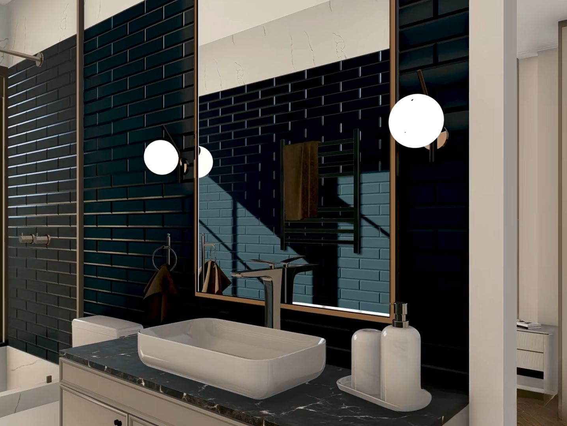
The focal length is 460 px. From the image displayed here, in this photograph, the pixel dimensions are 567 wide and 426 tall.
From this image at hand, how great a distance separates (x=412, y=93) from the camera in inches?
61.4

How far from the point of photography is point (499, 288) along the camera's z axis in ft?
4.41

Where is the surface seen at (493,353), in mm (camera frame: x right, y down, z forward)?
(591, 396, 1350)

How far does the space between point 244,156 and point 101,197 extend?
118cm

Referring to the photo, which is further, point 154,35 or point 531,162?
point 531,162

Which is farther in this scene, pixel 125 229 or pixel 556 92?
pixel 556 92

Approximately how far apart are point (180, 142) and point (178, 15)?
641 millimetres

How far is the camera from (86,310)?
9.19ft

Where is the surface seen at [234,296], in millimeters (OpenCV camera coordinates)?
(-216, 363, 2022)

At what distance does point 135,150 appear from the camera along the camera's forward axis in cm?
253

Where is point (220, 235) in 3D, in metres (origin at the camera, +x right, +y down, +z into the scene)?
(-0.29, 0.10, 2.09)

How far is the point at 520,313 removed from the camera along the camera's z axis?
440cm

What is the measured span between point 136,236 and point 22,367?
1115 millimetres

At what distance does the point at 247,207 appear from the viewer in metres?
1.98

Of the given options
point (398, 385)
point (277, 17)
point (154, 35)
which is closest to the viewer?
point (398, 385)

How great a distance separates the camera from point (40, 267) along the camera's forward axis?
289 cm

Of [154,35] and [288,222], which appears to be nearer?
[288,222]

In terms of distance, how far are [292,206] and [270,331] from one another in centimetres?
49

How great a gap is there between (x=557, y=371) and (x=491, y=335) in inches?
130

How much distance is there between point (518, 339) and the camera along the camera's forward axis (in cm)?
408

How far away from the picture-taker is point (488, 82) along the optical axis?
1.38m

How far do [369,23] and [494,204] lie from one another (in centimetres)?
75

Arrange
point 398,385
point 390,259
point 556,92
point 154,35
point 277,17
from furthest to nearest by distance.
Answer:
point 556,92 > point 154,35 > point 277,17 > point 390,259 > point 398,385
